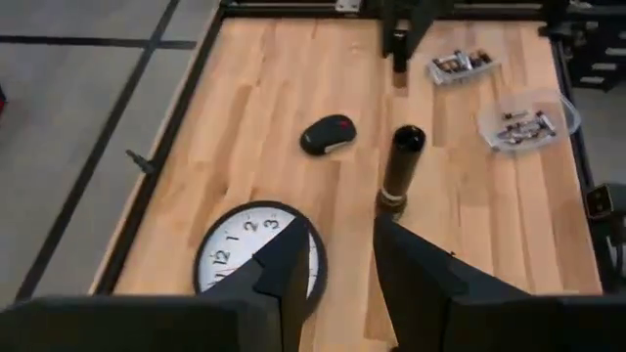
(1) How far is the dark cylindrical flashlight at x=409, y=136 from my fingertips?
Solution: ~276 mm
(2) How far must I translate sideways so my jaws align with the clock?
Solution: left 132 mm
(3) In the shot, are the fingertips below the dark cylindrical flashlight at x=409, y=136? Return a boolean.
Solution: true
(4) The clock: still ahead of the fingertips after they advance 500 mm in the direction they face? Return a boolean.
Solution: false
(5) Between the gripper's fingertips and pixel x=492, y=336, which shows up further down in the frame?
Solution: pixel x=492, y=336
